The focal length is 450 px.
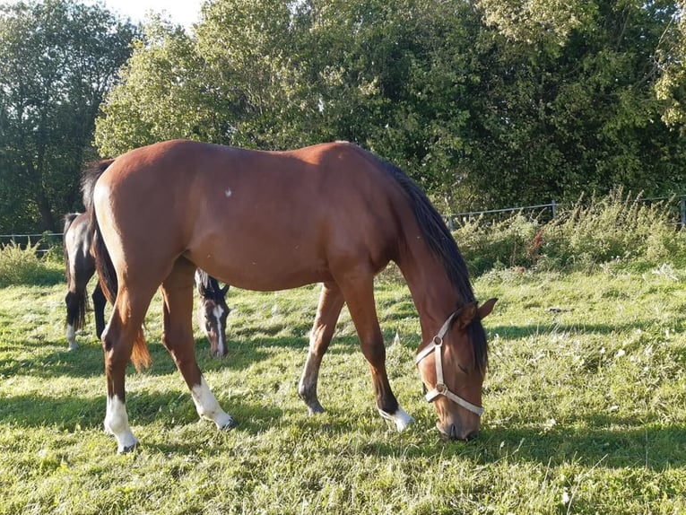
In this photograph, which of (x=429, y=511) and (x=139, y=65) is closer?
(x=429, y=511)

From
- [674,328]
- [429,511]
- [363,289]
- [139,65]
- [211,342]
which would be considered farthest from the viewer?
[139,65]

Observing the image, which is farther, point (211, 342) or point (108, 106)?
point (108, 106)

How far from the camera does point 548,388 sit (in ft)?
10.9

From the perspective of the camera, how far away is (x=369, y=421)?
10.2 ft

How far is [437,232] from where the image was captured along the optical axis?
2.89 meters

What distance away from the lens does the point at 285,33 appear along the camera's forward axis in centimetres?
1346

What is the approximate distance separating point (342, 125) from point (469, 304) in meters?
11.9

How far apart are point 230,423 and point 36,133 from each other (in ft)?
84.6

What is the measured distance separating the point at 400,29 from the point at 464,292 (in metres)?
13.1

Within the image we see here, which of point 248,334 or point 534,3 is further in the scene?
point 534,3

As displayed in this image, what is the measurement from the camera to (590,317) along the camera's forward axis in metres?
5.04

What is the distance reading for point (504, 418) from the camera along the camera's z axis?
9.81ft

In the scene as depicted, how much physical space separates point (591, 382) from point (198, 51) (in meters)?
14.2

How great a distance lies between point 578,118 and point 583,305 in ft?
31.0

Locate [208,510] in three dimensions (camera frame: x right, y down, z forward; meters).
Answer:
(-0.65, 1.23, 2.20)

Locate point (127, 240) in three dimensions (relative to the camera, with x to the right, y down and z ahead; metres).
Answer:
(-1.41, -0.11, 2.96)

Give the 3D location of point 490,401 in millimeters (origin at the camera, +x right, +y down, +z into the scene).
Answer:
(1051, 1029, 3234)

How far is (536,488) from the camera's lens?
7.25 feet

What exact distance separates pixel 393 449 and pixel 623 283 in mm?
5234

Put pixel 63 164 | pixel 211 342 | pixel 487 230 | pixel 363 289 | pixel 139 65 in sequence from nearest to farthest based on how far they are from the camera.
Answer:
pixel 363 289 < pixel 211 342 < pixel 487 230 < pixel 139 65 < pixel 63 164

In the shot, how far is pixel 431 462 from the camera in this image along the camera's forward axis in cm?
254

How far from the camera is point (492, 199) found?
49.5 ft
